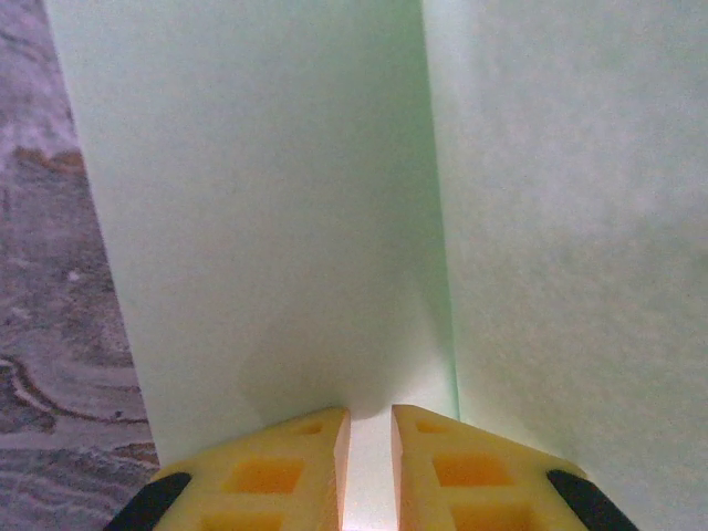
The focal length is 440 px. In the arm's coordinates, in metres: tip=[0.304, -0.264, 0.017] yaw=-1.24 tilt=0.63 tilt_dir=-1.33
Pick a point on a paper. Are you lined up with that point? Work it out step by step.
Paper: at (257, 132)
Going straight down, the gripper lands at: (365, 429)
Offset right in the picture ≈ -0.016 m
Offset up in the picture ≈ 0.064 m
Picture right, in the arm's axes = (cos(yaw), sin(yaw)) = (cos(-1.24), sin(-1.24)) = (0.325, -0.946)
Picture up, in the arm's axes = (-sin(yaw), cos(yaw)) = (0.946, 0.325)
Move = offset right * picture right + offset up * picture up = -0.016 * (0.325, -0.946) + 0.064 * (0.946, 0.325) = (0.055, 0.036) m
New position = tip + move = (0.304, -0.264) + (0.055, 0.036) = (0.359, -0.228) m
Distance to move = sqrt(0.055^2 + 0.036^2) = 0.066 m
Lined up (within 0.02 m)? 0.066 >= 0.02, so no
